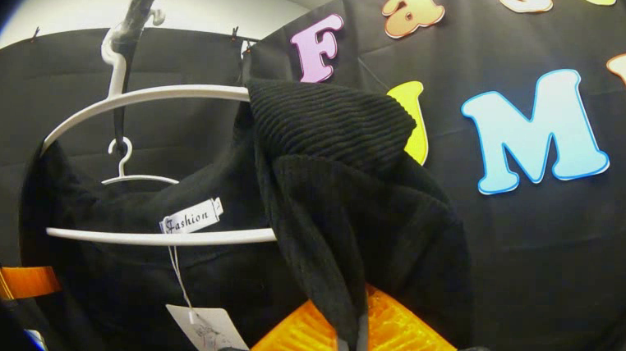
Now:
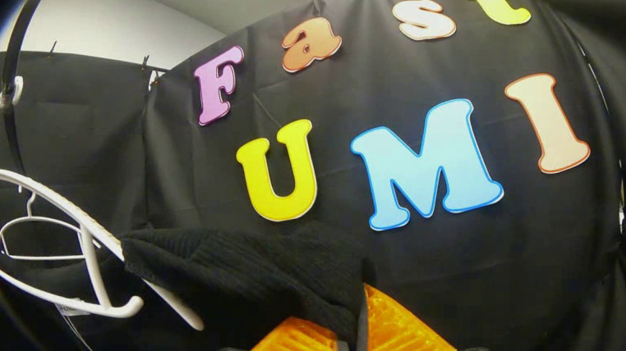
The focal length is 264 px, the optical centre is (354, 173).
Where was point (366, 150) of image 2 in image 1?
[478, 113]
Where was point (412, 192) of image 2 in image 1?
[523, 157]
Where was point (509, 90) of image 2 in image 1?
[610, 65]
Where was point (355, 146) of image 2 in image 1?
[466, 109]
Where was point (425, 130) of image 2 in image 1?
[536, 97]
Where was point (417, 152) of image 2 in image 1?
[529, 118]
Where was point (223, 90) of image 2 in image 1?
[324, 55]
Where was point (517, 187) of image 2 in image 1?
[619, 160]
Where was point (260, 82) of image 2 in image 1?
[363, 47]
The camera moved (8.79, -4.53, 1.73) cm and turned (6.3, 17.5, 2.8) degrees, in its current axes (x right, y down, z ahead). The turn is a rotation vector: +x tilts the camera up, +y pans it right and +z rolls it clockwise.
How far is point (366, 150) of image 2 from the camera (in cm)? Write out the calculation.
Match in image 1: (478, 113)
Lens distortion: too large to triangulate
Estimated depth: about 70.7 cm
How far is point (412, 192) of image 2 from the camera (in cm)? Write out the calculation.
Match in image 1: (523, 157)
Lens distortion: too large to triangulate
Estimated depth: about 64.5 cm
